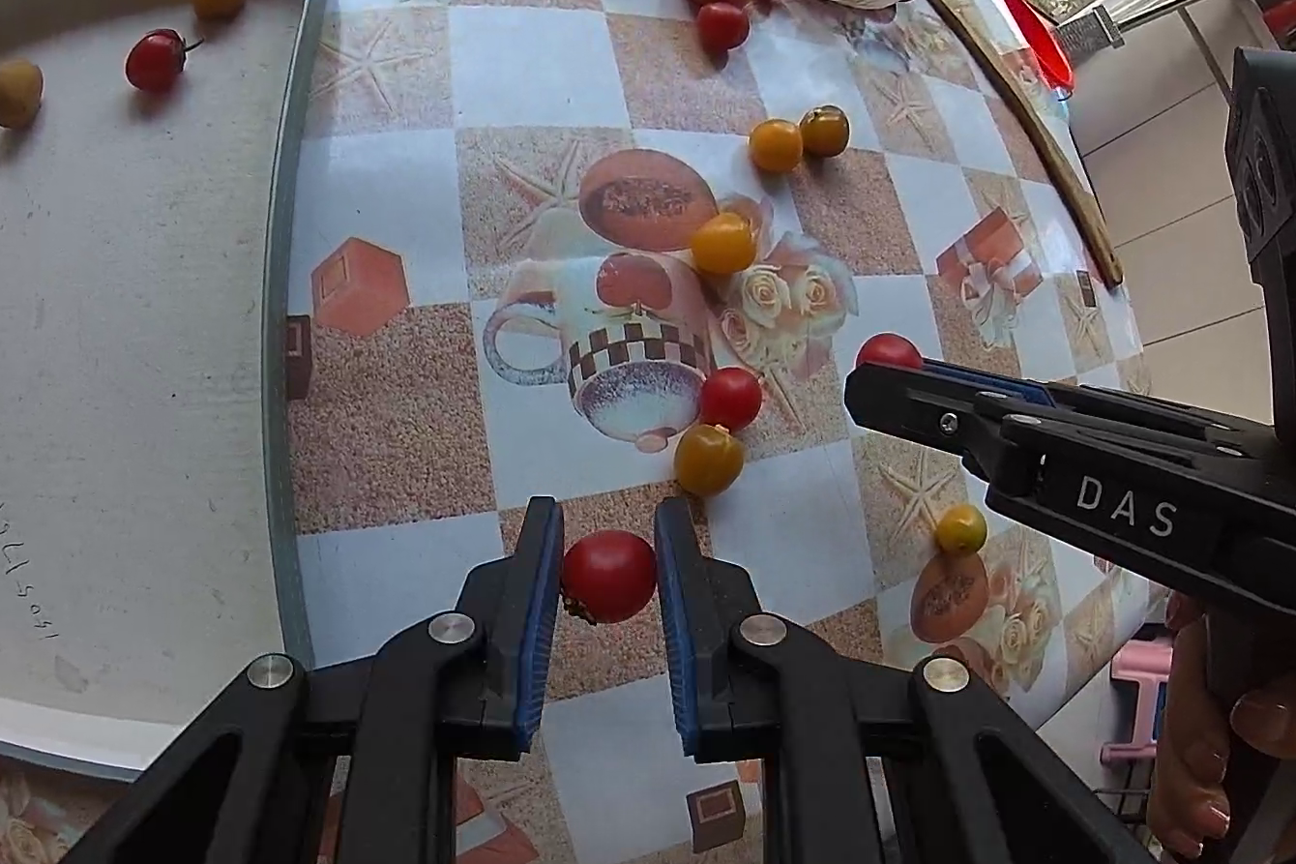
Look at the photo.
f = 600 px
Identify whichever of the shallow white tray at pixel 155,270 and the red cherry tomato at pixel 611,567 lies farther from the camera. The shallow white tray.
